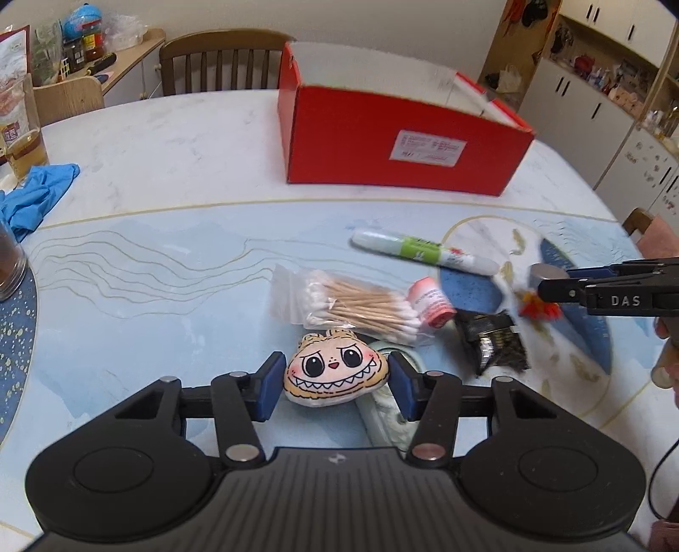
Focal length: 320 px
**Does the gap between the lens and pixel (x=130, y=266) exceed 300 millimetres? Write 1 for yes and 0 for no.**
0

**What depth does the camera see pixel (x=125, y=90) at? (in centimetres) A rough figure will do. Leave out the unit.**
50

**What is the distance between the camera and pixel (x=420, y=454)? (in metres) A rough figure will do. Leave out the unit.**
0.06

